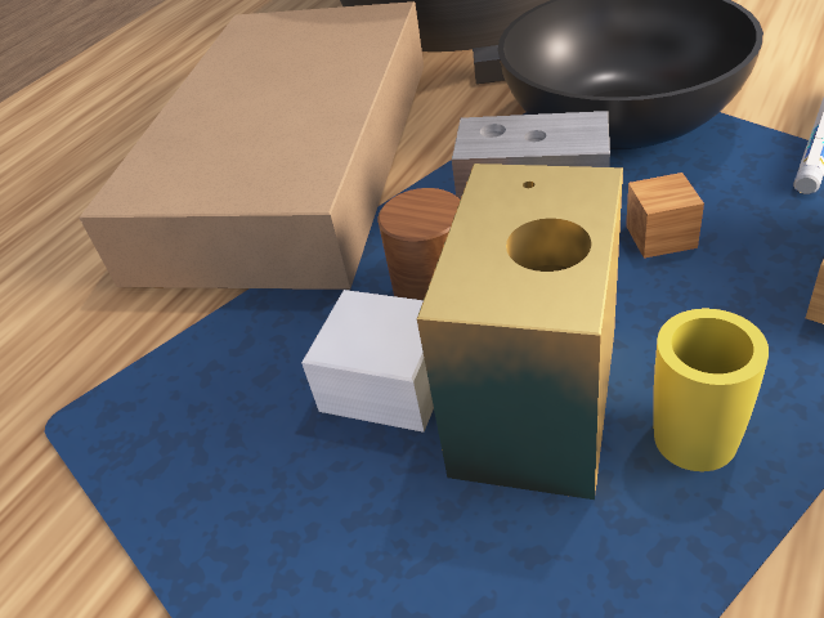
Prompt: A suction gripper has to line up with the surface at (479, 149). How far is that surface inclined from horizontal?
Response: 1°

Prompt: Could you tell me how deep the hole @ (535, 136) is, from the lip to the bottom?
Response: 0.4 centimetres

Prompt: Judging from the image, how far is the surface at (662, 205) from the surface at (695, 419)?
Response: 11.7 centimetres

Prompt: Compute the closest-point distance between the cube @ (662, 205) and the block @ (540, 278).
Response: 4.8 centimetres

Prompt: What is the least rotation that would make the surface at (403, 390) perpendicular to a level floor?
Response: 0°

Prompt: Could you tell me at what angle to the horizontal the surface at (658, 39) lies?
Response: 57°

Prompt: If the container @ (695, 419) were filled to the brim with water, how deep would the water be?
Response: 3.8 centimetres

